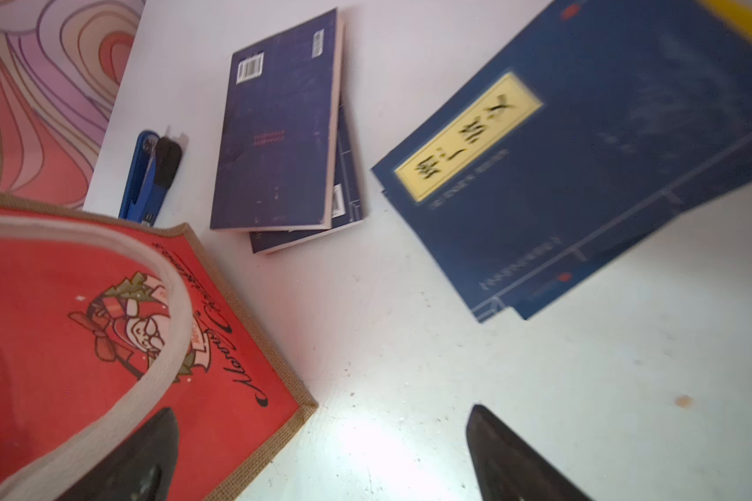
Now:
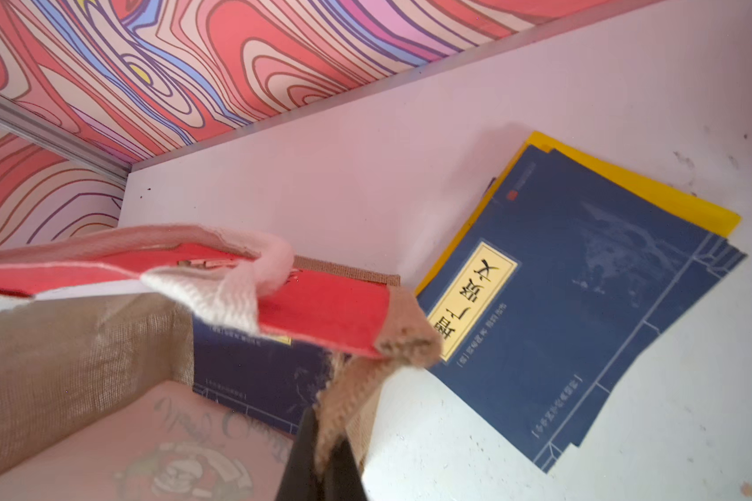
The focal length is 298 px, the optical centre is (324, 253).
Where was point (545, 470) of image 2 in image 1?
[481, 320]
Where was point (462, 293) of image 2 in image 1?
[461, 132]
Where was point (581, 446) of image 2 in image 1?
[529, 320]
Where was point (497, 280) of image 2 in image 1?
[508, 121]
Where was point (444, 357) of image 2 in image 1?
[417, 197]
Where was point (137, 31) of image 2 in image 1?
out of view
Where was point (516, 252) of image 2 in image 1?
[545, 90]
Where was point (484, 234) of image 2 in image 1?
[515, 63]
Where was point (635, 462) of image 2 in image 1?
[580, 348]
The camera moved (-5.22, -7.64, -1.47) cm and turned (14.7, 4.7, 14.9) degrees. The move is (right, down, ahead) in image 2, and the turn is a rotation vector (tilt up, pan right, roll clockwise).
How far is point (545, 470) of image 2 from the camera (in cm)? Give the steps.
In image 1: (481, 320)
Lens distortion: small, but non-square pixels can throw off triangulation
Depth by eye ≈ 20.6 cm
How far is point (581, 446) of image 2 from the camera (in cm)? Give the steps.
In image 1: (529, 320)
Lens distortion: small, but non-square pixels can throw off triangulation
Depth by eye ≈ 23.8 cm
